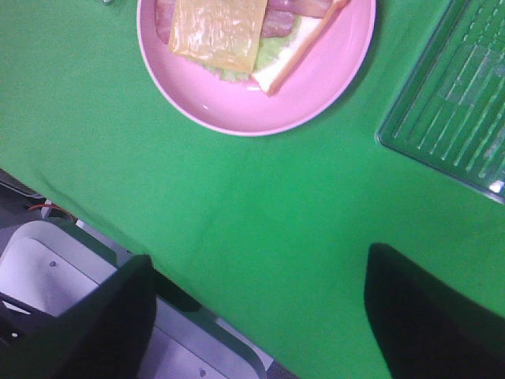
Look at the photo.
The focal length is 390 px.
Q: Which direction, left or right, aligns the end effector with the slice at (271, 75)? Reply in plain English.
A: right
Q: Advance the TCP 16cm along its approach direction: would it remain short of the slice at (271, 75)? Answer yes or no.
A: Yes
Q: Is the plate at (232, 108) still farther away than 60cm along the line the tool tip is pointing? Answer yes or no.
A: No
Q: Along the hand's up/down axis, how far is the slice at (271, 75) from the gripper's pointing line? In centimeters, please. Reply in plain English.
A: Estimate: 3.1cm up.
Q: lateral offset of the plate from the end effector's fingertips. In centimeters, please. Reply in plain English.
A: Maybe 1.3cm to the left.
